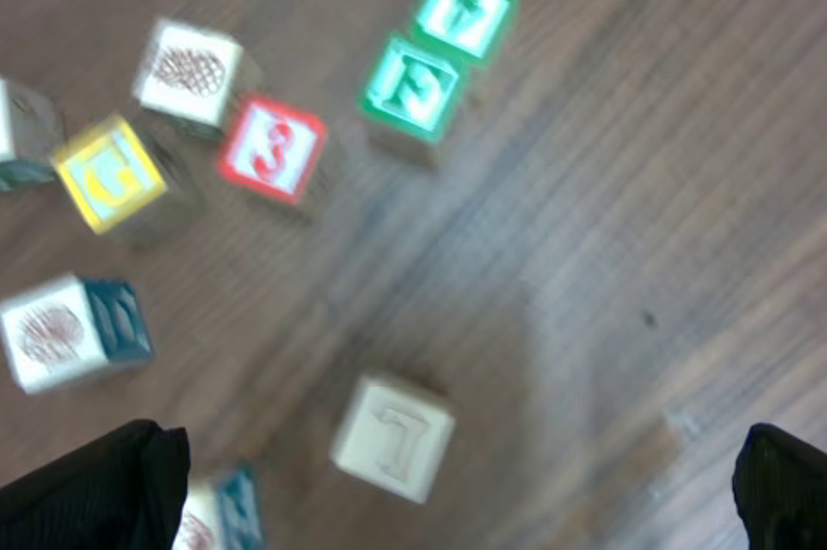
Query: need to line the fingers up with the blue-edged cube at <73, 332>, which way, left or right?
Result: left
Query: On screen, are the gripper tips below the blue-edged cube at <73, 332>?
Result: yes
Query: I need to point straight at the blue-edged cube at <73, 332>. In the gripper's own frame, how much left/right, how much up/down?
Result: left: 4.8 inches / down: 1.3 inches
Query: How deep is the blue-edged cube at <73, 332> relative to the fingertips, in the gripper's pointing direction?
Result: 3.3 inches
